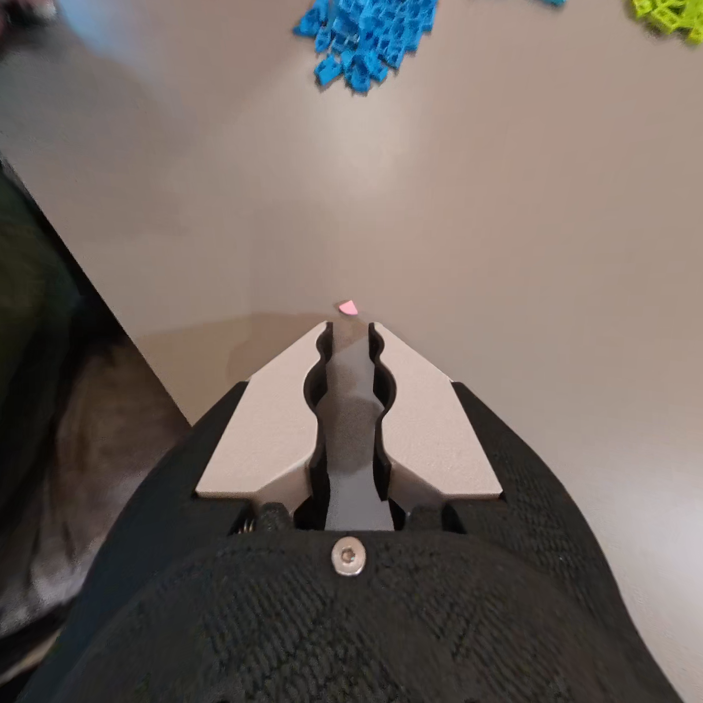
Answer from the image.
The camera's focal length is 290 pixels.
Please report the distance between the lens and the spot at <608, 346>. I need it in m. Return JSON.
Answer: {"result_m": 0.149}
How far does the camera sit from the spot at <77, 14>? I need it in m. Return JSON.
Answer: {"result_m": 0.209}
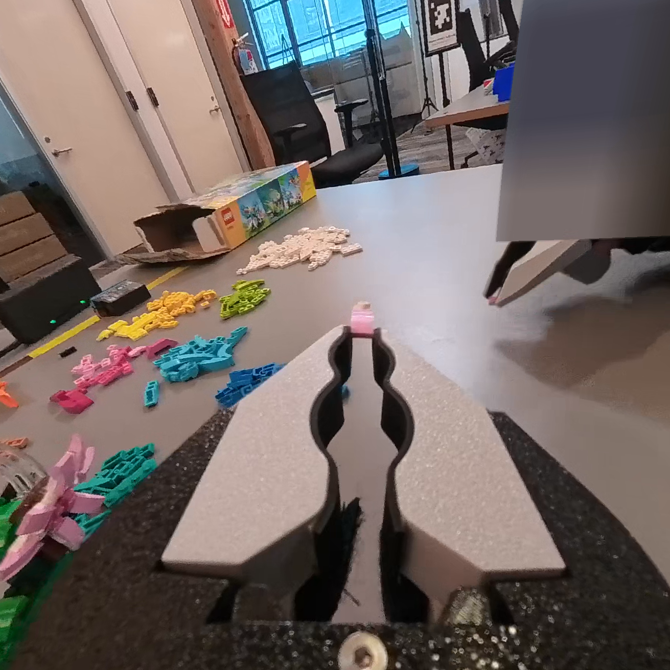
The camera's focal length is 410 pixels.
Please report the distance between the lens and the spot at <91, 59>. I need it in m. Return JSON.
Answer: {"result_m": 3.962}
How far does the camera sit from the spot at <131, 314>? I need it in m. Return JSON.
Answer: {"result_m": 0.516}
